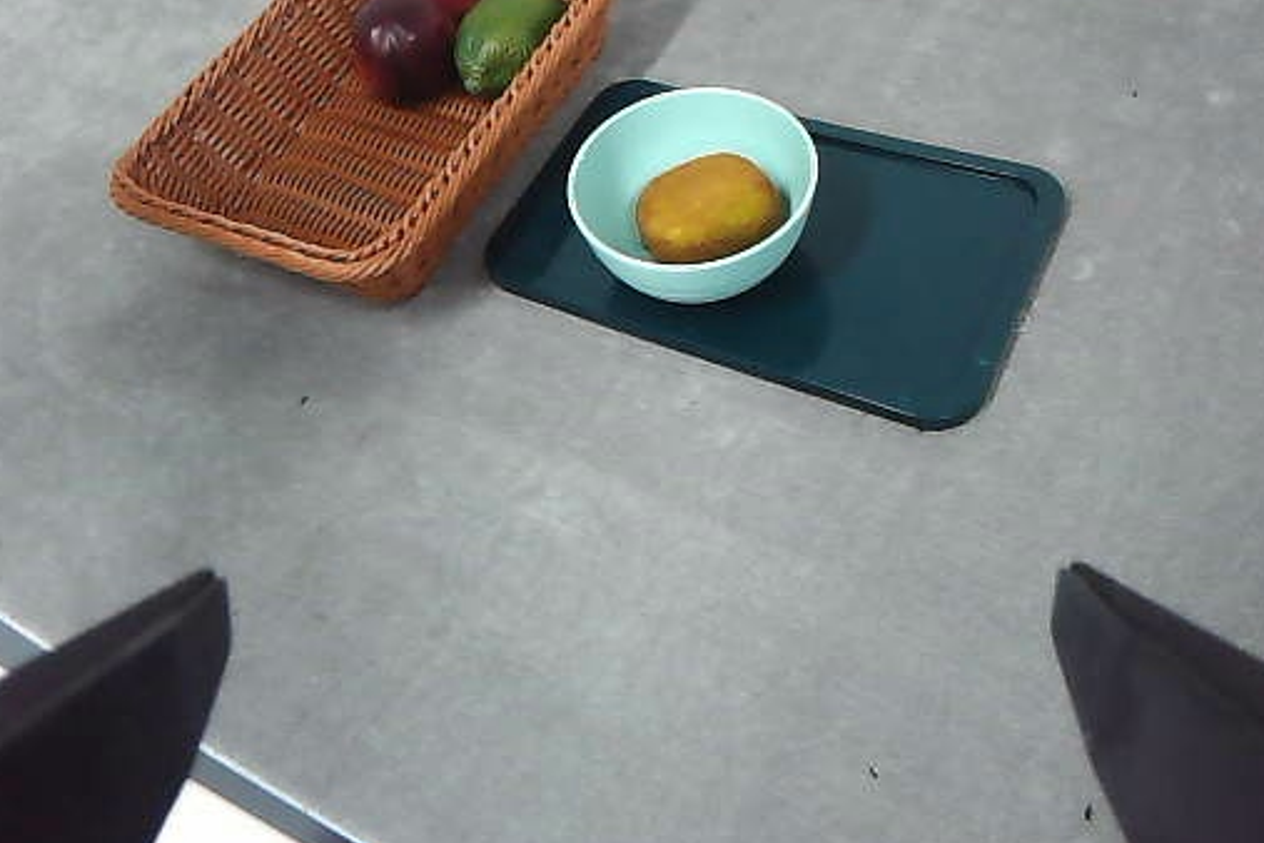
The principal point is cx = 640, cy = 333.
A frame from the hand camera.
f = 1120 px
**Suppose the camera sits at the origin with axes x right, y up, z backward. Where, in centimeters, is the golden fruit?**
3.5, 6.3, -53.8

